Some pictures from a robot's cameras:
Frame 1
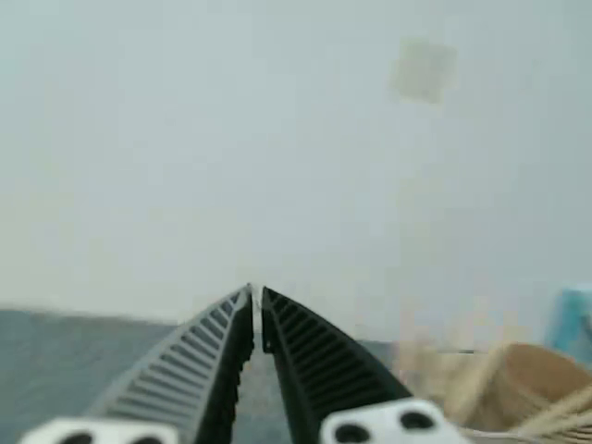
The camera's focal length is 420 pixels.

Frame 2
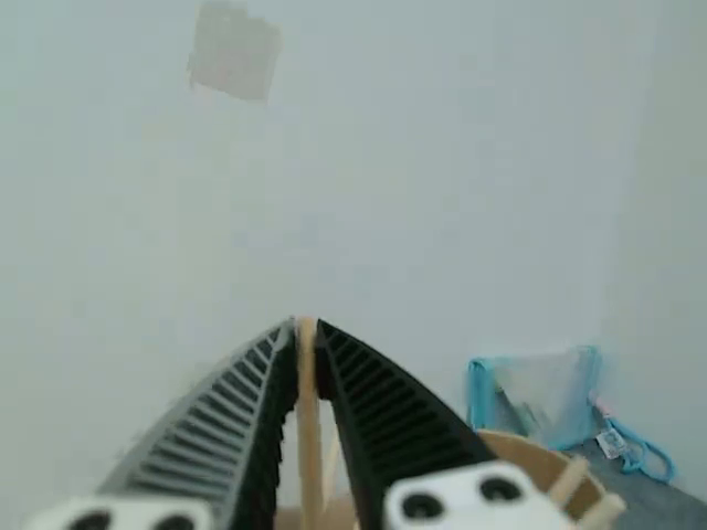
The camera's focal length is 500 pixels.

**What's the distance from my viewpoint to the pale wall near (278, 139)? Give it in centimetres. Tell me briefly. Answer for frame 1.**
Around 44.9 cm.

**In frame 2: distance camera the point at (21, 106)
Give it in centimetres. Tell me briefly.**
The depth is 28.4 cm.

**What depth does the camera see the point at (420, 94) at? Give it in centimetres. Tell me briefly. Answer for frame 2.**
That's 42.8 cm.

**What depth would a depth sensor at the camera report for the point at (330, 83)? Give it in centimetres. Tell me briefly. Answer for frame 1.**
Around 42.8 cm.

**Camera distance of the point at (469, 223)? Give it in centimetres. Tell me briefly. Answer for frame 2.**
Approximately 49.0 cm.

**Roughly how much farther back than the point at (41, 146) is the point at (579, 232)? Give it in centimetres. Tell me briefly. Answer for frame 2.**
Around 29.8 cm deeper.

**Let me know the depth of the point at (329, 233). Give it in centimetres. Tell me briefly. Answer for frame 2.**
Approximately 40.7 cm.

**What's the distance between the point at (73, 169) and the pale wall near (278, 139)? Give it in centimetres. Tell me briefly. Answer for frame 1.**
Best guess: 21.4 cm.

